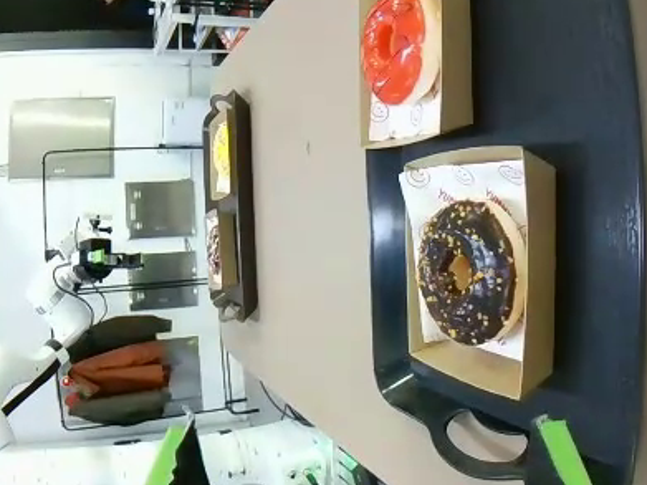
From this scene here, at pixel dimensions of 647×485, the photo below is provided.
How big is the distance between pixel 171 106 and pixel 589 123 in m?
4.718

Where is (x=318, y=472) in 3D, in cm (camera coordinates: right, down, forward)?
(-1.2, 44.3, 109.8)

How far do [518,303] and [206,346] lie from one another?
4487mm

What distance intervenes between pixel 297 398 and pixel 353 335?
231mm

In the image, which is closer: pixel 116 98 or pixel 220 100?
pixel 220 100

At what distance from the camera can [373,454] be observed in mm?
601

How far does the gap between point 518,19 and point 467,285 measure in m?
0.179

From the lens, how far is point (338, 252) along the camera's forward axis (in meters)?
0.657

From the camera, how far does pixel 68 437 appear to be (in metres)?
4.144

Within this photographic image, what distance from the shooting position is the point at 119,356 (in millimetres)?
4089

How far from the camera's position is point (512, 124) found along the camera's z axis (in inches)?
14.68

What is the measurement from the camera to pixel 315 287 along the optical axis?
726 mm

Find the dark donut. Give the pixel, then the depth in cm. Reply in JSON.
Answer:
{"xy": [467, 272], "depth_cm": 38.0}

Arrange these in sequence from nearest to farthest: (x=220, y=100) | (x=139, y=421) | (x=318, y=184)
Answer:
(x=318, y=184), (x=220, y=100), (x=139, y=421)

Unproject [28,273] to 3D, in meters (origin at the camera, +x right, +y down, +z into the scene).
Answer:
(-2.276, 0.220, 4.247)

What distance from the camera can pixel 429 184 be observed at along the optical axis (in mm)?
412

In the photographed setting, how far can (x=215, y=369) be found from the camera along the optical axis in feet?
15.216

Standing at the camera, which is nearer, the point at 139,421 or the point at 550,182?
the point at 550,182
